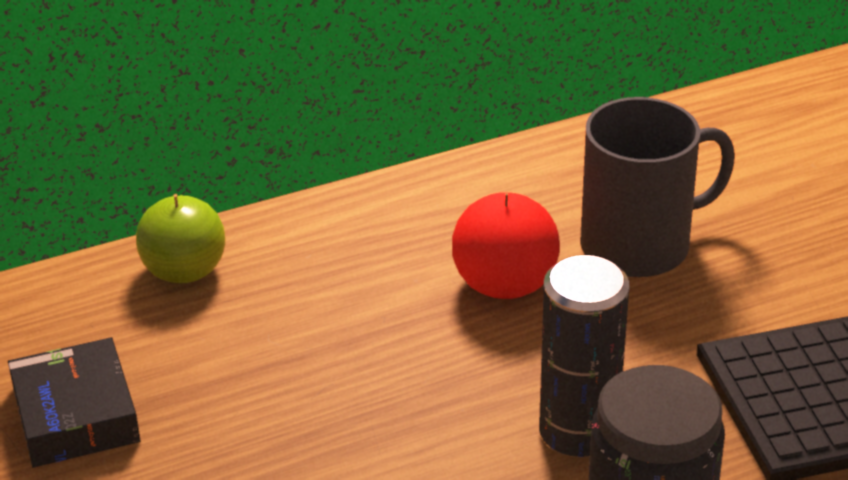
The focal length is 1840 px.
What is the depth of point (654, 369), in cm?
108.7
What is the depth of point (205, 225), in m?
1.325
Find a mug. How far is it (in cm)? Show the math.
Location: (645, 194)
Opposite edges: (653, 275), (662, 100)
Span in pixels = √((662 - 653)² + (275 - 100)²) = 175 px
Actual span ≈ 12.9 cm
Distance from the camera = focal length × actual span / span in pixels = 1840 × 12.9 / 175 = 135.6 cm
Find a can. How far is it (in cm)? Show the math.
Location: (579, 347)
Opposite edges: (541, 355), (623, 358)
Span in pixels = √((623 - 541)² + (358 - 355)²) = 82 px
Actual span ≈ 5.2 cm
Distance from the camera = focal length × actual span / span in pixels = 1840 × 5.2 / 82 = 116.7 cm
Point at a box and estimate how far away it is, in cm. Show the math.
Location: (73, 402)
Opposite edges: (19, 414), (128, 388)
Span in pixels = √((128 - 19)² + (414 - 388)²) = 112 px
Actual span ≈ 7.3 cm
Distance from the camera = focal length × actual span / span in pixels = 1840 × 7.3 / 112 = 119.9 cm
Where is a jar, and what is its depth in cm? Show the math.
Location: (657, 427)
Opposite edges: (592, 422), (722, 422)
Span in pixels = 722 - 592 = 130 px
Actual span ≈ 7.6 cm
Distance from the camera = focal length × actual span / span in pixels = 1840 × 7.6 / 130 = 107.6 cm
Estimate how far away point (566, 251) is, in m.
1.378
